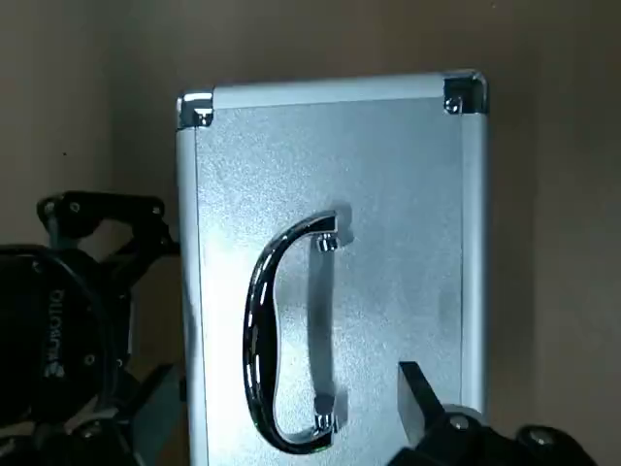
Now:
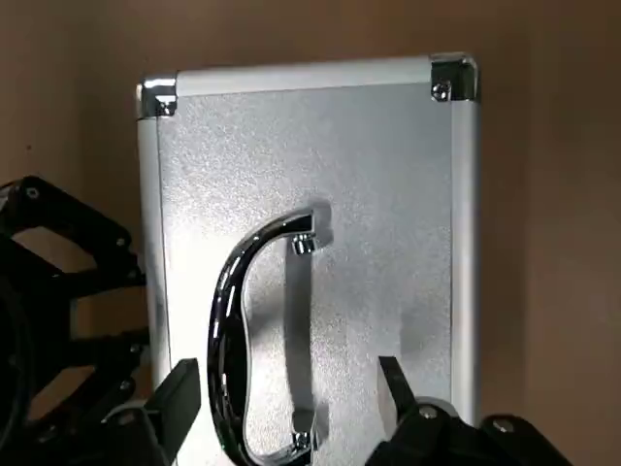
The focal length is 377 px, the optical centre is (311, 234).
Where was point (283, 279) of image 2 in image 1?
[308, 273]
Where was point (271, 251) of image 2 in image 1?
[297, 249]
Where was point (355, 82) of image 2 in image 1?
[374, 96]
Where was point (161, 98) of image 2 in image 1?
[199, 110]
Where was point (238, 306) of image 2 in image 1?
[270, 300]
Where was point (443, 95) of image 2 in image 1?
[455, 108]
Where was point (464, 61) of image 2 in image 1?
[474, 78]
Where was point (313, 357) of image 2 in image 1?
[334, 347]
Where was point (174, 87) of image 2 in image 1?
[210, 101]
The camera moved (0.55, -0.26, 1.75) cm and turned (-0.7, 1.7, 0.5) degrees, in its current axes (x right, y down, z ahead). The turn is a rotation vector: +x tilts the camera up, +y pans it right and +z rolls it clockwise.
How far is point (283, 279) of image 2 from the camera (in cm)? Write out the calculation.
Match in image 1: (308, 273)
Lens distortion: small
Without the rotation = (308, 273) rotated by (0.7, -1.7, -0.5) degrees = (297, 268)
Shift in x = 297 - 283 = 14 px
Pixels from centre = 297 - 311 = -14 px
Depth = (focal length × move right - pixels from centre × move ahead) / shift = (377 × 0.55 - (-14) × 1.75) / 14 = (207.35 - (-24.5)) / 14 = 231.85 / 14 = 16.6 cm
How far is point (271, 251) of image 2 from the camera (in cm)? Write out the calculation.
Match in image 1: (297, 249)
Lens distortion: small
Without the rotation = (297, 249) rotated by (0.7, -1.7, -0.5) degrees = (286, 245)
Shift in x = 286 - 271 = 15 px
Pixels from centre = 286 - 311 = -25 px
Depth = (focal length × move right - pixels from centre × move ahead) / shift = (377 × 0.55 - (-25) × 1.75) / 15 = (207.35 - (-43.75)) / 15 = 251.1 / 15 = 16.7 cm
